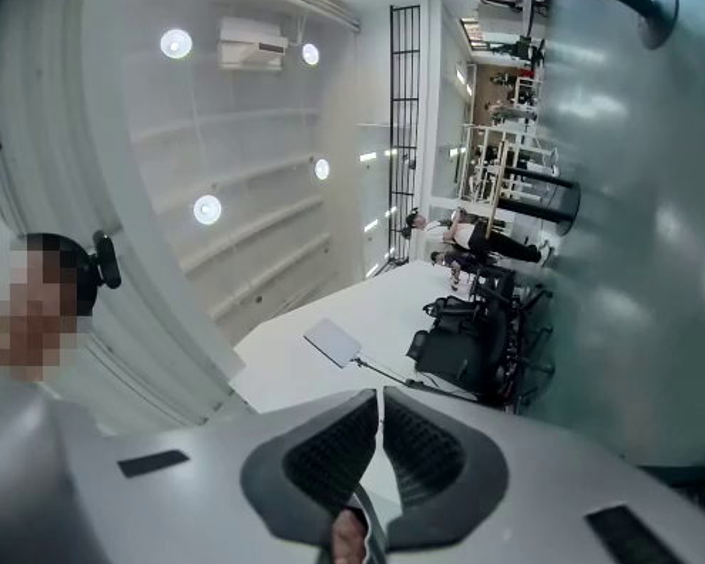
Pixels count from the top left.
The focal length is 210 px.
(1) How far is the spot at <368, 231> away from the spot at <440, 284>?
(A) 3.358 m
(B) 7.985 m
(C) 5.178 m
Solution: (C) 5.178 m
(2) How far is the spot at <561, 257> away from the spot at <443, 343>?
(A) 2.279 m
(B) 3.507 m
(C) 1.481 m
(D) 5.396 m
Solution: (C) 1.481 m
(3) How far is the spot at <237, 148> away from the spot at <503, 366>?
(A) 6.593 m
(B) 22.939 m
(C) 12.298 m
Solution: (A) 6.593 m
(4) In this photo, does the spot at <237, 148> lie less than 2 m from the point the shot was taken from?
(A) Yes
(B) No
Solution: (B) No
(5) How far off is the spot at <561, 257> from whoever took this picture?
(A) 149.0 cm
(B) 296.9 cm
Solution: (A) 149.0 cm
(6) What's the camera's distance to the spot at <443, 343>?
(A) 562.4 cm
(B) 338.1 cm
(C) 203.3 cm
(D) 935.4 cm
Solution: (C) 203.3 cm
